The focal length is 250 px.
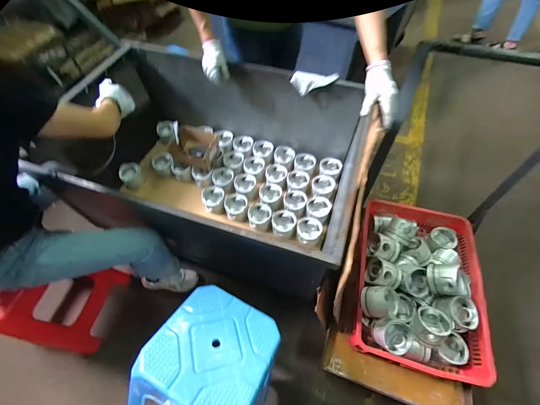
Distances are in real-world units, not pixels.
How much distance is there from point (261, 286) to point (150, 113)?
1085 millimetres

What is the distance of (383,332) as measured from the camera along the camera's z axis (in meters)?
0.849

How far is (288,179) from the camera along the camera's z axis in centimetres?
122.2

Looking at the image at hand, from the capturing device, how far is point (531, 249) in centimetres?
132.0

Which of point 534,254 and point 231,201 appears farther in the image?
point 534,254

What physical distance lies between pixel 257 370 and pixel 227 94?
1120mm

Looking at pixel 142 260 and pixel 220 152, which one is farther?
pixel 220 152

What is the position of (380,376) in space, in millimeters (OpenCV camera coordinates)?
(398, 629, 916)

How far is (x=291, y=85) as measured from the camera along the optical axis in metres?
1.020

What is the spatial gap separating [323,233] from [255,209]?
1.045 feet

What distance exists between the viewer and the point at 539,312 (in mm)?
1232

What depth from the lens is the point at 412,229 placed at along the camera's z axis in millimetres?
1035

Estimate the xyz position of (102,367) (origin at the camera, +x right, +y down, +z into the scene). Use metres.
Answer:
(-0.737, 0.726, 1.121)

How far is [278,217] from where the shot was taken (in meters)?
1.129

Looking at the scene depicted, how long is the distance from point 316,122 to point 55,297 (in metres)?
1.402

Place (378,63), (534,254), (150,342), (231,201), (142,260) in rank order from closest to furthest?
(150,342), (378,63), (142,260), (231,201), (534,254)

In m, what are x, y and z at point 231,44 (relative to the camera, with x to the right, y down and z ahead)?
(-0.159, -0.655, 1.055)

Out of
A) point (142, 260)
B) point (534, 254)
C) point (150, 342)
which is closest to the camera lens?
point (150, 342)

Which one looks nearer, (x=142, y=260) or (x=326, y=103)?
(x=142, y=260)

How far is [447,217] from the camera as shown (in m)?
1.073

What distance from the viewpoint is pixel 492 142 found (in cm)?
158.2

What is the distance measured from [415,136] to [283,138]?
3.312ft

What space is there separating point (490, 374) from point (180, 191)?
1.388 m
